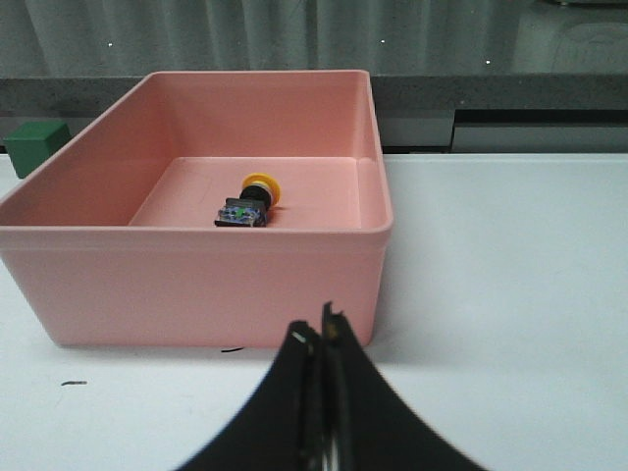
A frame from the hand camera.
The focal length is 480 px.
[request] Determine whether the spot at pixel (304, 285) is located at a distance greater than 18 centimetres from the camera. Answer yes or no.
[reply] yes
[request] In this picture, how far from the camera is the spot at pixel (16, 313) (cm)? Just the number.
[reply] 36.5
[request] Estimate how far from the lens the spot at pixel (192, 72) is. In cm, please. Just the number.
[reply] 53.4
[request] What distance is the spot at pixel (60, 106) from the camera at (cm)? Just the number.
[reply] 57.8
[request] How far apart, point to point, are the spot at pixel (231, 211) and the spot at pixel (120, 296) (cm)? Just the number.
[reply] 13.9
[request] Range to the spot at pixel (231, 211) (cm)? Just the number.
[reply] 41.9
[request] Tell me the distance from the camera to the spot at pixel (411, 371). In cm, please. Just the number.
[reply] 31.2
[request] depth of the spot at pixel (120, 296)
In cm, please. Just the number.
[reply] 30.1
